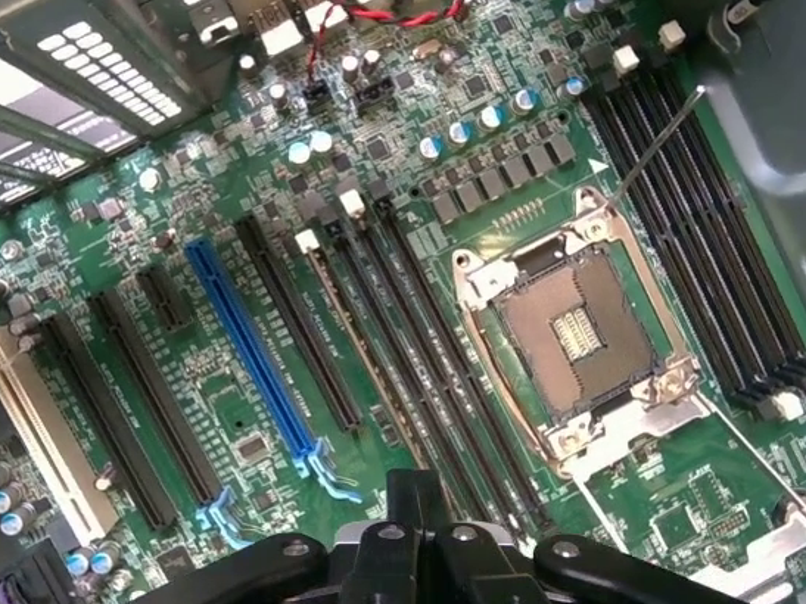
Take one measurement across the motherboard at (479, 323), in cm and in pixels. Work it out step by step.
Actual size ≈ 32.3 cm
Edges: (23, 540), (750, 196)
Size in the image = √((750 − 23)² + (540 − 196)²) = 804 px
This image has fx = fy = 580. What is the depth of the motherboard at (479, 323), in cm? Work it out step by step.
Distance from the camera = focal length × actual size / size in the image = 580 × 32.3 / 804 = 23.3 cm
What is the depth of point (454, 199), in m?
0.230
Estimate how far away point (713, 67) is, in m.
0.228
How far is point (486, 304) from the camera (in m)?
0.230
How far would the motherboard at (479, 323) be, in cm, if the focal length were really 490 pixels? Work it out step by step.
Distance from the camera = focal length × actual size / size in the image = 490 × 32.3 / 804 = 19.7 cm
